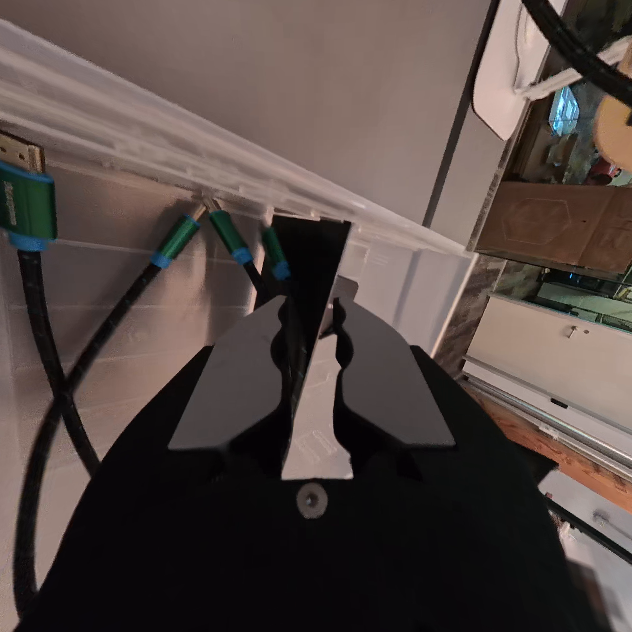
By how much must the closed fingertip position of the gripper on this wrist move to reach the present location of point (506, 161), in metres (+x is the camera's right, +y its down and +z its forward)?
(1.543, -1.246, 2.002)

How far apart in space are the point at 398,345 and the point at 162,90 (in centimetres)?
16.6

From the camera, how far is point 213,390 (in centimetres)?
7.8

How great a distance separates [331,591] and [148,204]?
176 millimetres

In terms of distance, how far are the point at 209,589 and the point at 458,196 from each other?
0.453 meters

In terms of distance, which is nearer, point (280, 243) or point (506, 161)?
point (280, 243)

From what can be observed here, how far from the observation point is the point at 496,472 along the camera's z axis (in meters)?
0.058

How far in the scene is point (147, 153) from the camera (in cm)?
9.2

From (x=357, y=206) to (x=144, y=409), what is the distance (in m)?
0.106

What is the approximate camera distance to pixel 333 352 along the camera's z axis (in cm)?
32.5

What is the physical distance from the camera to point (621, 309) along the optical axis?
450.0cm

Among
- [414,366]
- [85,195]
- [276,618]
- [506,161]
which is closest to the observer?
[276,618]

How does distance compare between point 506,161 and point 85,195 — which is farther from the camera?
point 506,161

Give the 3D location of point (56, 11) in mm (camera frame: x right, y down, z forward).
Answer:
(-101, -119, 103)

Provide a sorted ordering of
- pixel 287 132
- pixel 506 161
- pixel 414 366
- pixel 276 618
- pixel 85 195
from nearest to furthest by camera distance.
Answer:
pixel 276 618 → pixel 414 366 → pixel 85 195 → pixel 287 132 → pixel 506 161

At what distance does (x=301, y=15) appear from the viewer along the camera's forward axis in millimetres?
159

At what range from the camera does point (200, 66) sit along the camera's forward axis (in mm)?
138

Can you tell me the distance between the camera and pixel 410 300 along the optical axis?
26.9 cm

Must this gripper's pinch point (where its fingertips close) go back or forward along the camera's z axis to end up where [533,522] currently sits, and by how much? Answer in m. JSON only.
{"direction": "back", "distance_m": 0.094}

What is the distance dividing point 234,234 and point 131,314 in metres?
0.079

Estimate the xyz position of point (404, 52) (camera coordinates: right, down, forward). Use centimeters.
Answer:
(7.3, -21.6, 21.8)

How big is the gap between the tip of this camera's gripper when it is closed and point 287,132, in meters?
0.125

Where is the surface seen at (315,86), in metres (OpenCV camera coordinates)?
(0.000, -0.157, 0.181)

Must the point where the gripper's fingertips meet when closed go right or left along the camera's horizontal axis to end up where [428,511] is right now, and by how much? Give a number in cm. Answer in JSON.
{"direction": "right", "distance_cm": 2.2}

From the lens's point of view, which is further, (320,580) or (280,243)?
(280,243)

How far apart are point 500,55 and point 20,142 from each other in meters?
0.440

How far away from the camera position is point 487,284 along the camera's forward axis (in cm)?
320.7
